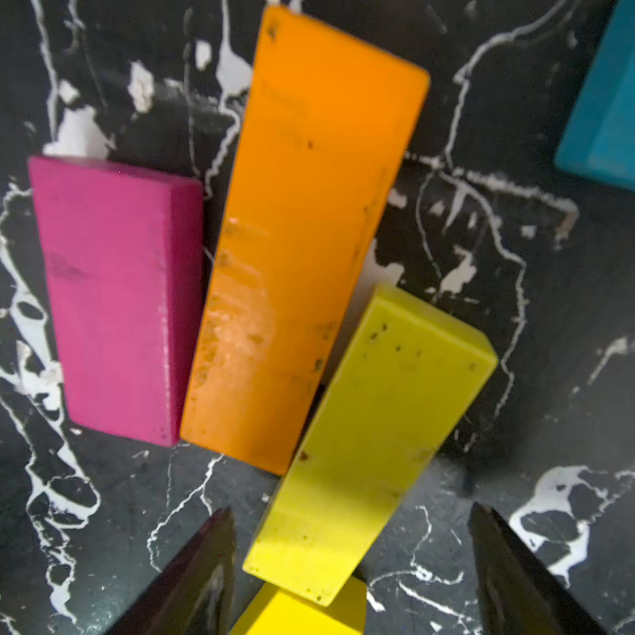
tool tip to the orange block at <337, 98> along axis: 0.7 centimeters
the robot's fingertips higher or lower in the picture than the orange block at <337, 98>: lower
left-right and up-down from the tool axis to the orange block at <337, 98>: left 0.4 centimeters, up 9.3 centimeters
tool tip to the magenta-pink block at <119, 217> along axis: 0.8 centimeters
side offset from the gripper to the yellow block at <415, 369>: right 1.2 centimeters
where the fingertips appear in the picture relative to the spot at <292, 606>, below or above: above
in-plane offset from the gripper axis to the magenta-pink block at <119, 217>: left 4.7 centimeters, up 7.4 centimeters
